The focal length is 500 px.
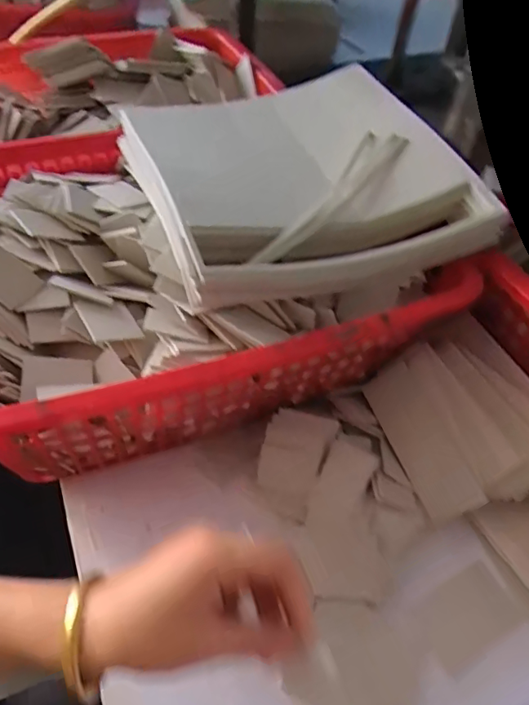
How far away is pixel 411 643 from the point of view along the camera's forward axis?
1.295 feet

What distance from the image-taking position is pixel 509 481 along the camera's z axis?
0.431 meters

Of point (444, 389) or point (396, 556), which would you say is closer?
point (396, 556)

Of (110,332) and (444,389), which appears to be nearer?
(110,332)

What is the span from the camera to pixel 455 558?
17.01 inches

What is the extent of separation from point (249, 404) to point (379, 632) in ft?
0.695

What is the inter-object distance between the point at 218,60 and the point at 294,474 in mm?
640

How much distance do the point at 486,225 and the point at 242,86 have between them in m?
0.511

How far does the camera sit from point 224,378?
1.237ft

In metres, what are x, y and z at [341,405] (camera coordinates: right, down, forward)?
(0.078, 0.053, 0.508)

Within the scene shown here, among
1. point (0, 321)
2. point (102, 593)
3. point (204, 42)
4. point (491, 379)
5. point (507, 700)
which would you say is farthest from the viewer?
point (204, 42)

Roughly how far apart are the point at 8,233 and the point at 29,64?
46.3 centimetres

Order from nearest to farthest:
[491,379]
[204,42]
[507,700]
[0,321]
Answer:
[507,700]
[0,321]
[491,379]
[204,42]

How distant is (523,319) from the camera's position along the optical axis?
48.2cm

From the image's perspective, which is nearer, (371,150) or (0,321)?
(0,321)

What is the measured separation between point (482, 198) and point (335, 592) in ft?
1.190

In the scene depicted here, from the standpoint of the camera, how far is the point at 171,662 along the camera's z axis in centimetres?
26.4

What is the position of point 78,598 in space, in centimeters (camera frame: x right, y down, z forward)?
(-10.0, 13.3, 27.2)

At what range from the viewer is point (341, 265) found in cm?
41.8

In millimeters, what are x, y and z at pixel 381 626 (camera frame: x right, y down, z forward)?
(93, 217, 399)

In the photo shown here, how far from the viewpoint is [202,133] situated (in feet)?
1.930

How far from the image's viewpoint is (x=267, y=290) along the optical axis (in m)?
0.398

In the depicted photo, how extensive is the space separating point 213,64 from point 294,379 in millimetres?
571
